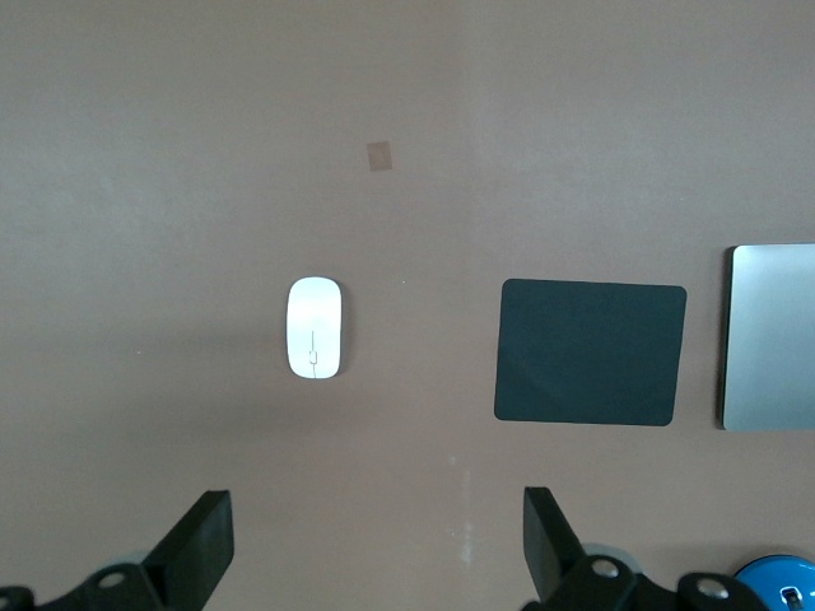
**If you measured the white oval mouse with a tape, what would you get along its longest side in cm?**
Around 11.2 cm

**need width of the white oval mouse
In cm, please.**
Around 5.8 cm

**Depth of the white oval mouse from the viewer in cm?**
Around 53.5 cm

